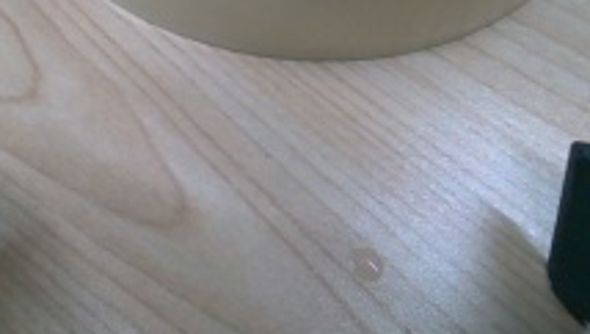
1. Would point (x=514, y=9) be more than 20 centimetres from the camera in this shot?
no
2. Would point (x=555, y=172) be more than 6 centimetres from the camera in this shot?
yes
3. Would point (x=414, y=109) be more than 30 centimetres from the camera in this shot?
no
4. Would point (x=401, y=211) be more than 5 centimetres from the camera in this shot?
yes
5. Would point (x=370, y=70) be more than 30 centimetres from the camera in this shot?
no
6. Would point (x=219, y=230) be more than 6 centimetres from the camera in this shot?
yes
